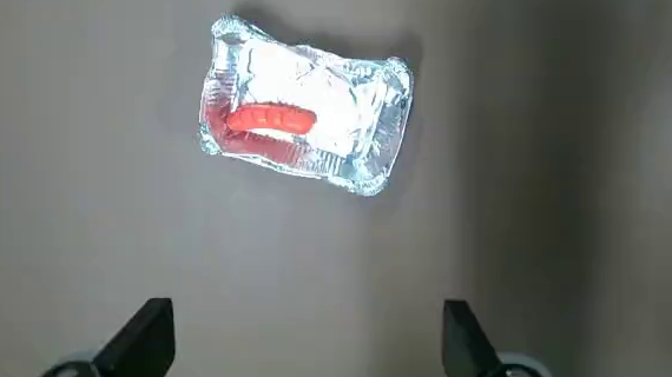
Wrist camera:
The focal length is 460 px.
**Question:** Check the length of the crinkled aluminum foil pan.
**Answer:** 0.227 metres

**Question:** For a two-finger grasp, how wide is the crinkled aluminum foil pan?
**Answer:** 0.143 metres

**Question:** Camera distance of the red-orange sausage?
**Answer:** 0.531 metres

